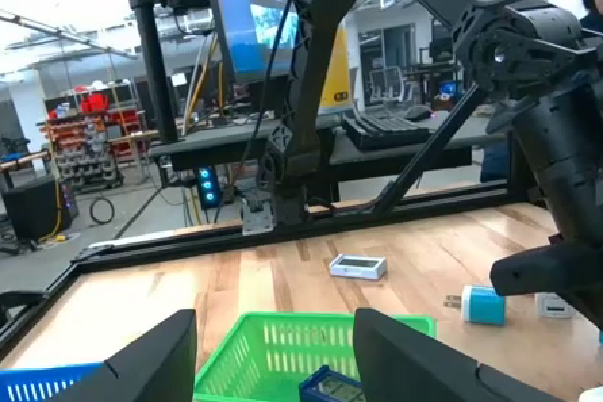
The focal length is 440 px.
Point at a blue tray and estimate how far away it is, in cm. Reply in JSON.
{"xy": [7, 391], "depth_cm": 34.9}
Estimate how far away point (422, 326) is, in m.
0.310
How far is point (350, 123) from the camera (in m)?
1.094
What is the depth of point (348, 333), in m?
0.339
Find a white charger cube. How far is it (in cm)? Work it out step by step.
Pixel: (349, 265)
Edge pixels: (330, 265), (385, 269)
Apparent size = sqrt((385 - 330)**2 + (269 - 265)**2) = 55 px
True size ~ 6.6 cm
Depth = focal length * true size / apparent size = 440 * 6.6 / 55 = 52.8 cm
